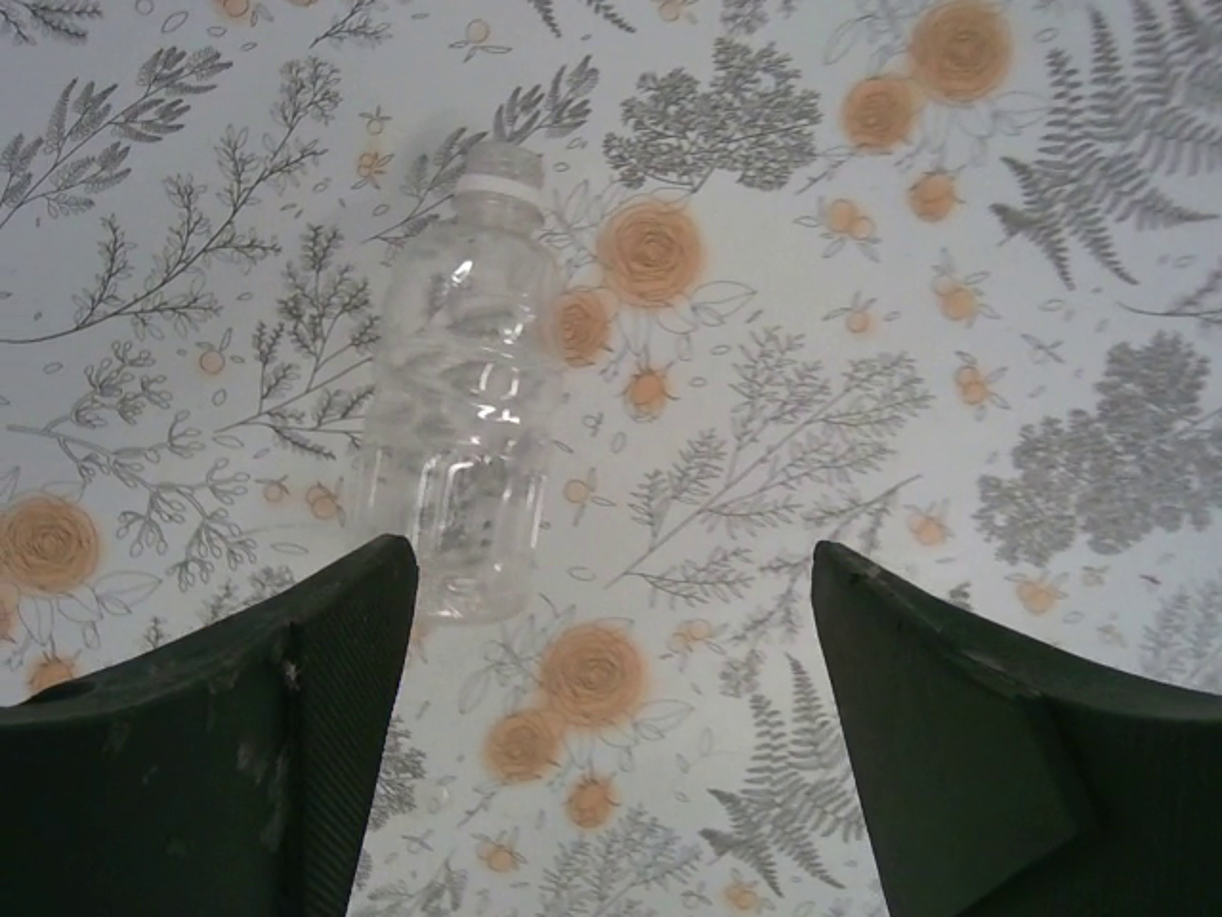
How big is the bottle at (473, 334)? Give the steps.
Real size ≈ 18.3 cm
Opposite edges: (432, 617), (501, 143)
Size in the image = √((501 − 432)² + (617 − 143)²) = 479 px
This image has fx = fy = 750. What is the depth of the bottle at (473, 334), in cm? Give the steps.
Depth = focal length × real size ÷ size in the image = 750 × 18.3 ÷ 479 = 28.7 cm
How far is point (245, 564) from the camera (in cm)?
29.5
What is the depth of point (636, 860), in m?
0.322
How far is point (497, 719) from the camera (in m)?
0.310
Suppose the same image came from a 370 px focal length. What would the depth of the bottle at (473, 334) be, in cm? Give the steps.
Depth = focal length × real size ÷ size in the image = 370 × 18.3 ÷ 479 = 14.1 cm
